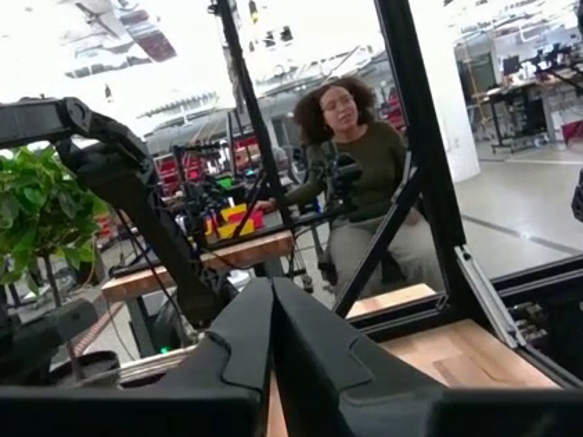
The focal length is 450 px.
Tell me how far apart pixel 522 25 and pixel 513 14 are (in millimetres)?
173

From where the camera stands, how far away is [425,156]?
26.20 inches

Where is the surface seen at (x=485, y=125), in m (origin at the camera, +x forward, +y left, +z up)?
(5.990, -2.414, 1.178)

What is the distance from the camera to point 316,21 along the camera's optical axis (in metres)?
4.987

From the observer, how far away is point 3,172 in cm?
52.0

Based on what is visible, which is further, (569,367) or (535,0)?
(535,0)

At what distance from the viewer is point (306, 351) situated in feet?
0.241

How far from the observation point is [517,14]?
554.7 cm

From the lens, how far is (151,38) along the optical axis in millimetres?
4667

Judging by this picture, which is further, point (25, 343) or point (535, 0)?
point (535, 0)

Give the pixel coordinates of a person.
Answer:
[351,150]

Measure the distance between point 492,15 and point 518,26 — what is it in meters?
0.333

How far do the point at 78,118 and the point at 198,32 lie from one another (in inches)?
185.47

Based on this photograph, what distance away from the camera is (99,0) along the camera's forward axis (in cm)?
416.5

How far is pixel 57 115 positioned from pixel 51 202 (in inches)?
8.11

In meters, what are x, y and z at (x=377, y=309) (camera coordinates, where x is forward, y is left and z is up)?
(0.773, -0.140, -0.152)

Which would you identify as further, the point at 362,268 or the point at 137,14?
the point at 137,14

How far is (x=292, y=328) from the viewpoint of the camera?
8.1 cm
